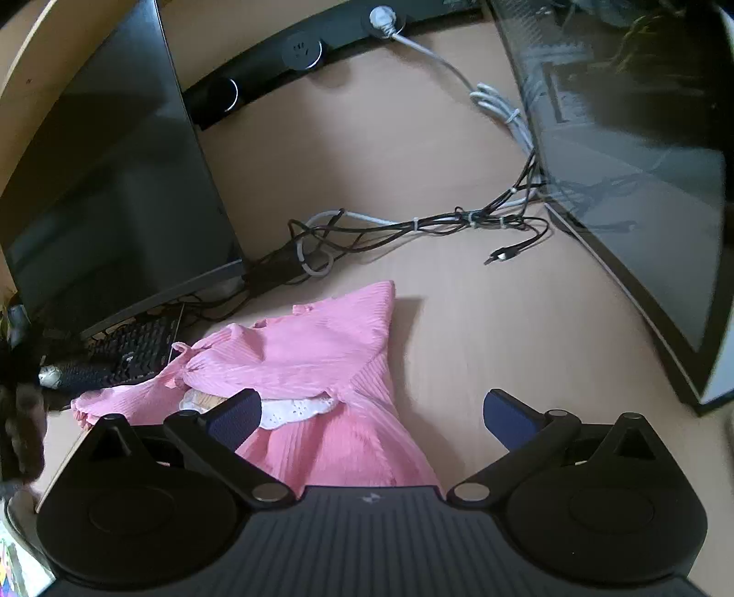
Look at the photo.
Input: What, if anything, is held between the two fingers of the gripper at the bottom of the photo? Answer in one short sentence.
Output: Nothing is held between the gripper's fingers, which are spread open.
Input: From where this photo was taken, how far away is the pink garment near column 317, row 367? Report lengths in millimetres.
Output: 264mm
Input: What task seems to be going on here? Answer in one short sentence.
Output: It looks like a pink garment on the desk is being folded or handled.
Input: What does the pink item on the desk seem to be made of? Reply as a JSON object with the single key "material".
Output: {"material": "fabric"}
